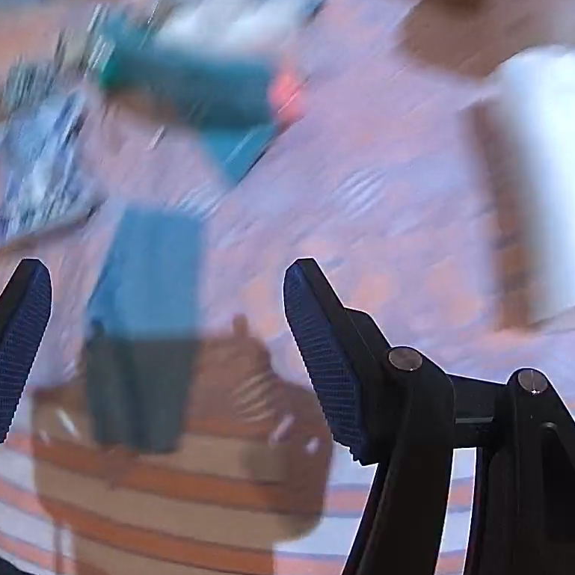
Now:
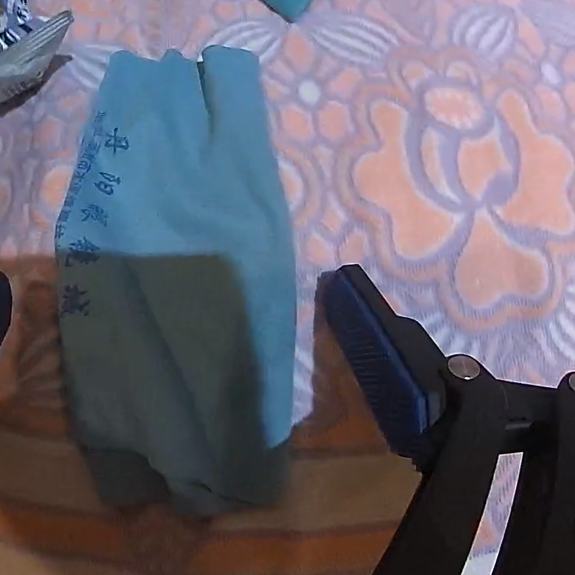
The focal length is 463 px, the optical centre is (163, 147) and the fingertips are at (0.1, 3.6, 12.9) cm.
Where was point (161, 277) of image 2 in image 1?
[141, 350]
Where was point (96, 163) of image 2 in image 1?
[110, 273]
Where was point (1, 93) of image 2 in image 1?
[64, 226]
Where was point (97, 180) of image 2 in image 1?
[110, 283]
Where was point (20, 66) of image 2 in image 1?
[73, 214]
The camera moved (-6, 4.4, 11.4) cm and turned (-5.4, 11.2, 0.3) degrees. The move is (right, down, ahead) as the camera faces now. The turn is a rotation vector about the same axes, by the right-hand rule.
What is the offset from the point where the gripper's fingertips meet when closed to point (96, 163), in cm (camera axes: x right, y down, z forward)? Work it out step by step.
In image 1: (110, 273)
Lens distortion: small
Corrected for the turn = (110, 273) rotated by (5.4, -11.2, -0.3) degrees = (18, 232)
Disparity in x = 18 − 96 = -78 px
Pixels from centre = 18 − 163 = -145 px
Depth = (focal length × move right − pixels from centre × move ahead) ÷ disparity = (463 × (-6) − (-145) × 11.4) ÷ (-78) = (-2778 − (-1653)) ÷ (-78) = -1125 ÷ (-78) = 14.4 cm
Right of the camera = (x − centre x) × depth ÷ focal length = (96 − 163) × 14.4 ÷ 463 = -2.1 cm
Down from the camera = (y − centre y) × depth ÷ focal length = (163 − 147) × 14.4 ÷ 463 = 0.5 cm
Offset = (right, down, depth) − fingertips = (-2.1, 0.5, 14.4) − (0.1, 3.6, 12.9) = (-2.2, -3.1, 1.5) cm
Would the fingertips close on that exact spot? no
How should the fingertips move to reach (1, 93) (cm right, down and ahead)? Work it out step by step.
In image 1: (64, 226)
Lens distortion: small
Corrected for the turn = (64, 226) rotated by (5.4, -11.2, -0.3) degrees = (-34, 186)
Disparity in y = 186 − 93 = 93 px
Pixels from centre = 186 − 147 = 39 px
Depth = (focal length × move down − pixels from centre × move ahead) ÷ disparity = (463 × 4.4 − 39 × 11.4) ÷ 93 = (2037.2 − 444.6) ÷ 93 = 1592.6 ÷ 93 = 17.1 cm
Right of the camera ≈ -6.3 cm
Down from the camera ≈ -2.1 cm
Offset = (right, down, depth) − fingertips = (-6.3, -2.1, 17.1) − (0.1, 3.6, 12.9) = (-6.4, -5.7, 4.2) cm
Would the fingertips close on that exact spot? no
